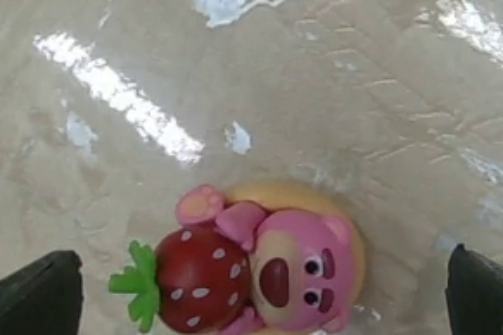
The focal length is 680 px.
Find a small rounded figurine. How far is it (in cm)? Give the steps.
Pixel: (263, 263)
Opposite edges: (132, 260), (363, 260)
Apparent size = 363 − 132 = 231 px
Real size ≈ 6.9 cm
Distance from the camera = focal length × real size / apparent size = 680 × 6.9 / 231 = 20.3 cm
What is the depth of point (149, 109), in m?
0.239
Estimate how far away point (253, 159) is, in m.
0.233
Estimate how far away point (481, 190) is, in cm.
21.7
